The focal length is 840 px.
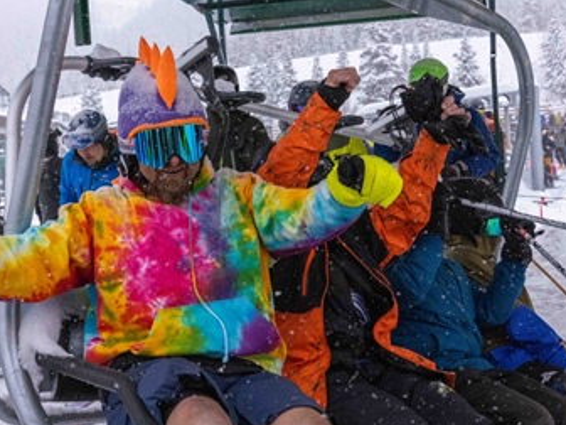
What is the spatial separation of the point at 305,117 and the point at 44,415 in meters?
1.02

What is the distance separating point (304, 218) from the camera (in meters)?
1.98

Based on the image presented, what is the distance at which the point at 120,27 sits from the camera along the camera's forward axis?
336 cm

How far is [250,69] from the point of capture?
381 inches

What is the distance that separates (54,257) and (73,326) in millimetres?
235

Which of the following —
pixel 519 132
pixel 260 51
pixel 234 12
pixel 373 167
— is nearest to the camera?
pixel 373 167

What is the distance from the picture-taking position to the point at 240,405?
186 centimetres

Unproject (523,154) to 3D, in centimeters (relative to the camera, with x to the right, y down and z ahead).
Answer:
(83, -20, 294)

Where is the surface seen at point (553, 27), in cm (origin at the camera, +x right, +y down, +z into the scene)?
(522, -356, 1641)

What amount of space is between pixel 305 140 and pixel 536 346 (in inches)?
43.6

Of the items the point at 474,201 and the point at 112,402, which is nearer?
the point at 112,402

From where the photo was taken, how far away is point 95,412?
2.10m

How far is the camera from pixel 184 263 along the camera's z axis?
6.59 ft

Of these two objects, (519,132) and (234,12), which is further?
(234,12)

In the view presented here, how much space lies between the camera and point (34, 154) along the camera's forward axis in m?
1.72

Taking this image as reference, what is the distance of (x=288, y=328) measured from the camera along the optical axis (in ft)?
7.32

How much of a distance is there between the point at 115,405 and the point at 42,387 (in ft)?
0.57

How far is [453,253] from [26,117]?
1.54 m

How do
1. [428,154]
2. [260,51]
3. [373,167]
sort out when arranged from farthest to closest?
[260,51] > [428,154] > [373,167]

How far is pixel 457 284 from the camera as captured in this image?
262 centimetres

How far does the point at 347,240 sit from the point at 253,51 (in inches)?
169

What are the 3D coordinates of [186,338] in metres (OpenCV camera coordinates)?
(-0.22, 0.29, 1.95)
